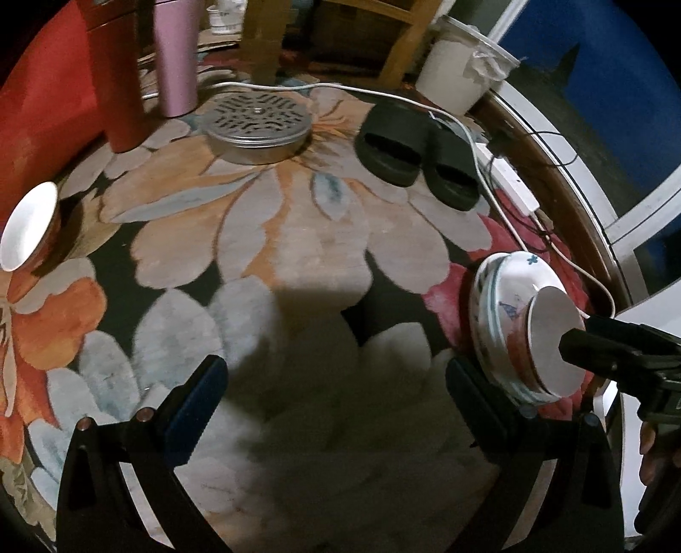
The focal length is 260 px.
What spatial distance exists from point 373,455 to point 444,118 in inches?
26.00

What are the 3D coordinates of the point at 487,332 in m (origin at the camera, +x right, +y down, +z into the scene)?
(0.142, 0.047, 0.223)

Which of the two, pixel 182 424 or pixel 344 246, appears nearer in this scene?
pixel 182 424

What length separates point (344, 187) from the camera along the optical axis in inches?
11.70

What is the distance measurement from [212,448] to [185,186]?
25.8 centimetres

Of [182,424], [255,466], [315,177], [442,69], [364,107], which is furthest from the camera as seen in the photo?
[442,69]

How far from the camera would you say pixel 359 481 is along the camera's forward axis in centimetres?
17.5

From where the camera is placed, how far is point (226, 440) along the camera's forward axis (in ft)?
0.534

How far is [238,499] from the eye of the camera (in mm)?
143

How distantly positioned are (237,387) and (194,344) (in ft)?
0.162

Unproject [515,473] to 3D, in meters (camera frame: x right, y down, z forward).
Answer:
(0.047, 0.051, 0.045)

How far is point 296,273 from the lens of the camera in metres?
0.236

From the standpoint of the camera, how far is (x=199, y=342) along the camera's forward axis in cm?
18.7

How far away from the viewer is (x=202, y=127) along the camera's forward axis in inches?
9.43

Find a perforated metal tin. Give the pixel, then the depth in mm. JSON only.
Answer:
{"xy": [255, 128], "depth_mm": 251}

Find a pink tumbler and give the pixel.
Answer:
[173, 55]

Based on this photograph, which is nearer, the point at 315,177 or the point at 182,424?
the point at 182,424

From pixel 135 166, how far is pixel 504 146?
2.084 feet

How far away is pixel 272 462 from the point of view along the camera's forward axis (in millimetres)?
166
